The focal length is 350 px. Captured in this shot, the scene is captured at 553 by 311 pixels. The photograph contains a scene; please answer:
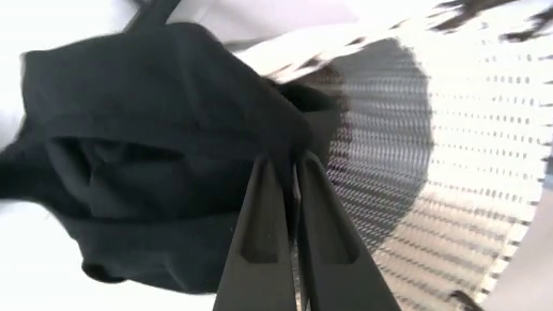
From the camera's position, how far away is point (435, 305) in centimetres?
40.7

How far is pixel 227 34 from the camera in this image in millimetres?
627

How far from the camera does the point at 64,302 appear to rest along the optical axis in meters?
0.58

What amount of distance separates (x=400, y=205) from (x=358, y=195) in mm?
77

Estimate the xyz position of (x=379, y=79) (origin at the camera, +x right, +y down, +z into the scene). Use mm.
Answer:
(158, -118, 551)

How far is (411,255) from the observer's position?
495 mm

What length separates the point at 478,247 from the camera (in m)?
0.48

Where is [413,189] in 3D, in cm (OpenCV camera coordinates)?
(23.3, 5.9, 60.5)

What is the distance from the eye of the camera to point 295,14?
0.70 m

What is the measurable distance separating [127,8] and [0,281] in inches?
18.81

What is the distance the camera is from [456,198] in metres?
0.56

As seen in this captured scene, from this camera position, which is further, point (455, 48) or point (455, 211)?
point (455, 211)

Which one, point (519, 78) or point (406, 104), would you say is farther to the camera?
point (406, 104)

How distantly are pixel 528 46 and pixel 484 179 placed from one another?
232 millimetres

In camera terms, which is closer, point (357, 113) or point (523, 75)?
point (523, 75)

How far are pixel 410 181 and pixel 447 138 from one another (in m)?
0.10

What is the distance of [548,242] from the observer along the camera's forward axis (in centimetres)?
97.6

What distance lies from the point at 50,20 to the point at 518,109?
630 millimetres

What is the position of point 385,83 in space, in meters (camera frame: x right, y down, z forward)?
(0.168, -0.111, 0.550)

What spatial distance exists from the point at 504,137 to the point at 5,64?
2.271 ft

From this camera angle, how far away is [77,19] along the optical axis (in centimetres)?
48.4
